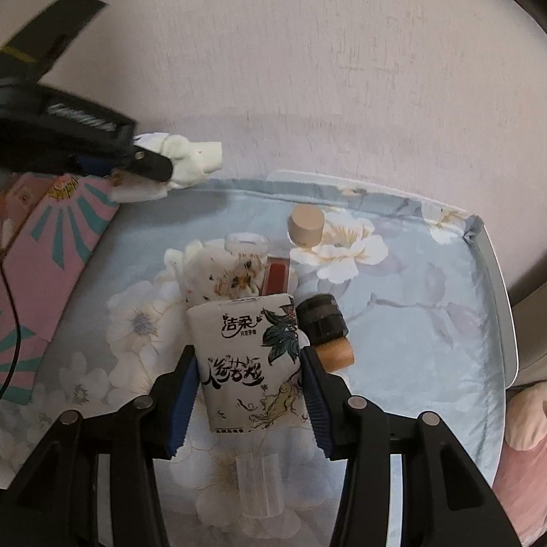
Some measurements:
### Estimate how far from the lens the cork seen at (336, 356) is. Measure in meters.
Maybe 0.168 meters.

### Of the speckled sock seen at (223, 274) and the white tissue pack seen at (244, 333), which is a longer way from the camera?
The speckled sock sits farther back.

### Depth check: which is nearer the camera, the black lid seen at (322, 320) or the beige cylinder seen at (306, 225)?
The black lid is nearer the lens.

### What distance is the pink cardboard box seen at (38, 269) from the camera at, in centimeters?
Roughly 19.0 centimeters.

